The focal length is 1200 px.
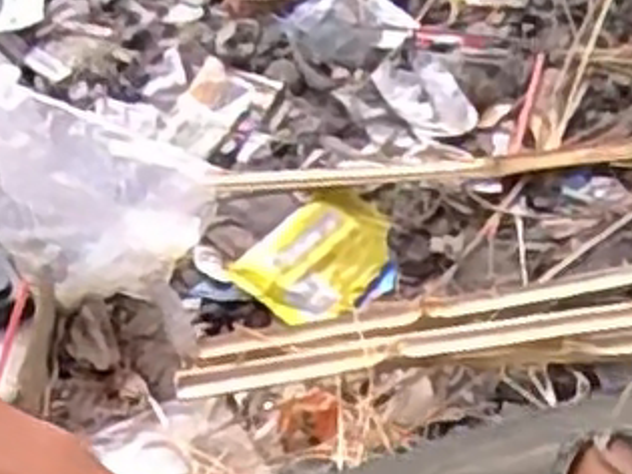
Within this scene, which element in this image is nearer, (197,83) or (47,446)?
(47,446)

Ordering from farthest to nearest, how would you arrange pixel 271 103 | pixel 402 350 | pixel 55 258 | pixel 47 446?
pixel 271 103
pixel 55 258
pixel 402 350
pixel 47 446

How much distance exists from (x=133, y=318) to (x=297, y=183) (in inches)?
7.89

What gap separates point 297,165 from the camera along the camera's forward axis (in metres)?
1.17

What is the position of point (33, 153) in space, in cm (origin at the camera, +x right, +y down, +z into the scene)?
(-23.7, -7.0, 104.4)

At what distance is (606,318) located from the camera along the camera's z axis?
99.8cm

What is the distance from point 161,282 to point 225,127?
0.20 metres

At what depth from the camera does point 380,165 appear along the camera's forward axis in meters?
1.15

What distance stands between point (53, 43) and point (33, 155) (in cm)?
24.6

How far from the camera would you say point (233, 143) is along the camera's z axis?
3.838ft

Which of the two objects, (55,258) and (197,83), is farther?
(197,83)

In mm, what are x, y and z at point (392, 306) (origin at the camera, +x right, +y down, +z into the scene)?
(66, 60, 1040)

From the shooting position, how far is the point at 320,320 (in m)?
1.03

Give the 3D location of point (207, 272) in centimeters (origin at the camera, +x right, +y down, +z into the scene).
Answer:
(-9.6, 3.1, 108.1)

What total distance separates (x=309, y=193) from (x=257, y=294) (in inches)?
4.93

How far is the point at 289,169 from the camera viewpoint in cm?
114.9

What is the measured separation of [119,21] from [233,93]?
0.522 feet

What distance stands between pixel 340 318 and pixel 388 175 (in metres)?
0.18

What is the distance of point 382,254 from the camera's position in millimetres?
1091

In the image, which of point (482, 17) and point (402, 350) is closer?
point (402, 350)

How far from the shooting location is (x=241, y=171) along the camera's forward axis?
44.26 inches

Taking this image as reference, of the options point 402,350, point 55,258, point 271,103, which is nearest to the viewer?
point 402,350

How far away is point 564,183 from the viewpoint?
1.12m
